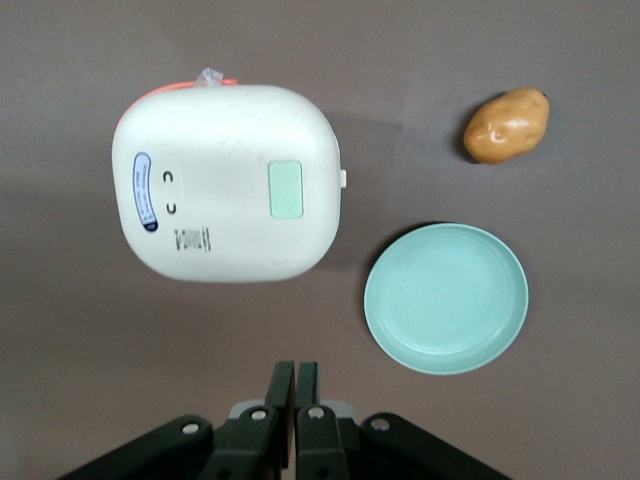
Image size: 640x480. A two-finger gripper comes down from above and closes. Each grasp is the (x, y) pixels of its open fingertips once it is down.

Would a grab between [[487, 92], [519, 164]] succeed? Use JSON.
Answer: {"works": true}

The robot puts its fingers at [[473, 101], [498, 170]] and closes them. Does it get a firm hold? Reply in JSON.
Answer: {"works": true}

